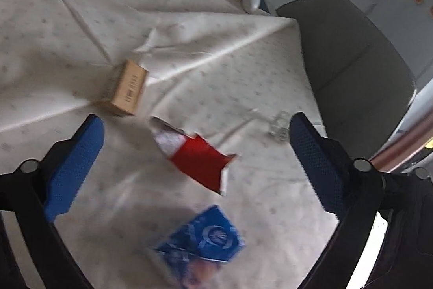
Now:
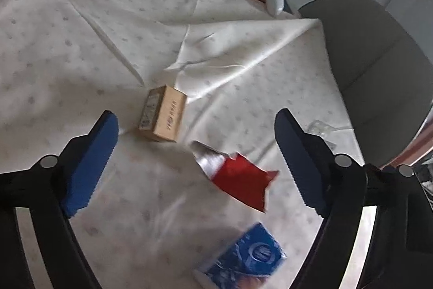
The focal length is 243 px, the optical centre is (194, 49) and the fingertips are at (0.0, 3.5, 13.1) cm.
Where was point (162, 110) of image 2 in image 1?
[122, 83]
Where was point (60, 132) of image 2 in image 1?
[26, 97]
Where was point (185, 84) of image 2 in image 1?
[150, 65]
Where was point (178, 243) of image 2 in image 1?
[131, 218]
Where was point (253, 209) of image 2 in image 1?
[211, 191]
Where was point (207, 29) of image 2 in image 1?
[178, 18]
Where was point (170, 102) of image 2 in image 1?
[131, 75]
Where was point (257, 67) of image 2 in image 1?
[226, 57]
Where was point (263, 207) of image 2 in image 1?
[219, 189]
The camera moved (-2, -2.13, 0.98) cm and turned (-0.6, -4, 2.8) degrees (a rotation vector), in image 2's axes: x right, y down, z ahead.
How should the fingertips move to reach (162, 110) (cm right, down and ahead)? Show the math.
In image 1: (122, 83)
Lens distortion: small
Corrected for the turn = (122, 83) rotated by (0.6, 4, -2.8) degrees = (142, 83)
Shift in y = 83 - 110 = -27 px
Pixels from centre = 83 - 49 = 34 px
Depth = (focal length × move down - pixels from centre × move ahead) / shift = (243 × (-2.13) - 34 × 0.98) / (-27) = (-517.59 - 33.32) / (-27) = -550.91 / (-27) = 20.4 cm
Right of the camera ≈ -2.8 cm
Down from the camera ≈ 5.3 cm
Offset = (right, down, depth) - fingertips = (-2.8, 5.3, 20.4) - (0.0, 3.5, 13.1) = (-2.8, 1.8, 7.3) cm
Would the fingertips close on that exact spot? no
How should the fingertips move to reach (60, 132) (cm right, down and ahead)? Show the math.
In image 1: (26, 97)
Lens distortion: noticeable, but triangulation still works here
Corrected for the turn = (26, 97) rotated by (0.6, 4, -2.8) degrees = (53, 100)
Shift in y = 100 - 132 = -32 px
Pixels from centre = 100 - 49 = 51 px
Depth = (focal length × move down - pixels from centre × move ahead) / shift = (243 × (-2.13) - 51 × 0.98) / (-32) = (-517.59 - 49.98) / (-32) = -567.57 / (-32) = 17.7 cm
Right of the camera ≈ -11.5 cm
Down from the camera ≈ 7.1 cm
Offset = (right, down, depth) - fingertips = (-11.5, 7.1, 17.7) - (0.0, 3.5, 13.1) = (-11.5, 3.6, 4.6) cm
Would the fingertips close on that exact spot? no
